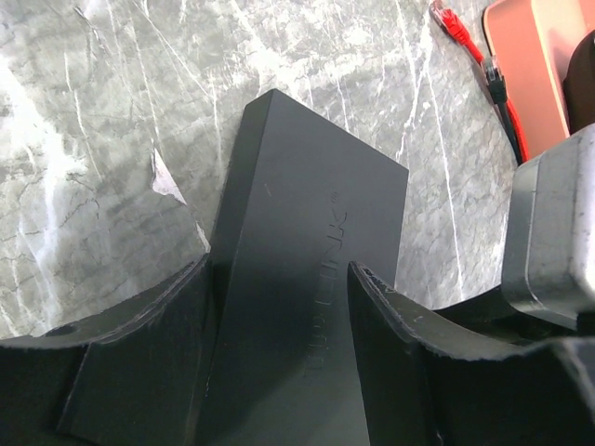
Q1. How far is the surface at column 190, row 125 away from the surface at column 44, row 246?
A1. 7.7 centimeters.

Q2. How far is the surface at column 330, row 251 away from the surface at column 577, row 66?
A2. 36.3 centimeters.

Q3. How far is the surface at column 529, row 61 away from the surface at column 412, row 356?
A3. 35.3 centimeters.

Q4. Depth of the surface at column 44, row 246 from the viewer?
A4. 13.1 centimeters.

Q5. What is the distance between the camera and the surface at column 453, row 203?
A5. 28.1 centimeters.

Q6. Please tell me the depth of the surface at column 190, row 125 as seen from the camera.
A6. 16.6 centimeters.

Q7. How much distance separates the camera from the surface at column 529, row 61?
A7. 31.7 centimeters.

